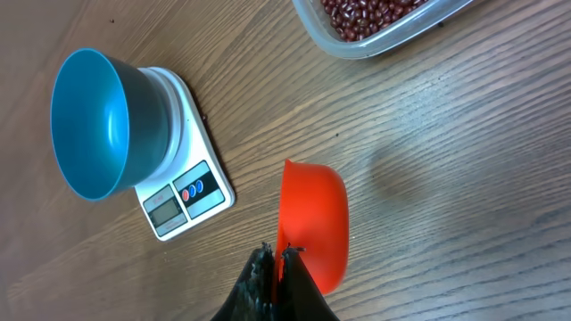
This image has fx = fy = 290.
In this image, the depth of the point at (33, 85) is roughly twenty-four inches.
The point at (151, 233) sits seventeen inches from the camera.
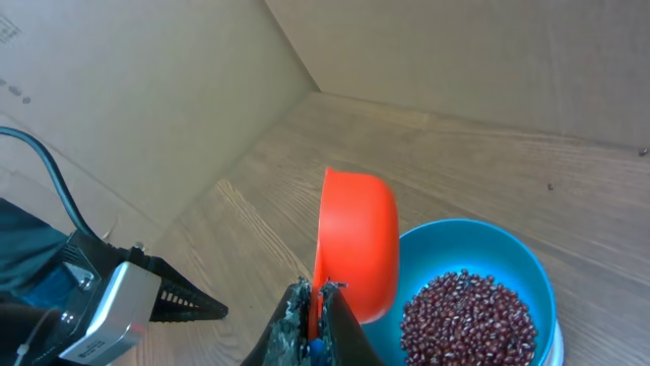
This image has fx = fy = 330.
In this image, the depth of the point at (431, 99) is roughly twenty-four inches.
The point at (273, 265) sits twenty-four inches from the camera.
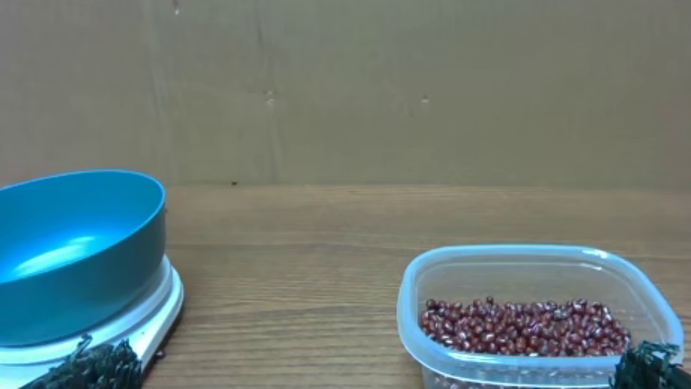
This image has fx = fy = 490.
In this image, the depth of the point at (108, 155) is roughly twenty-seven inches.
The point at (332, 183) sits twenty-five inches from the camera.
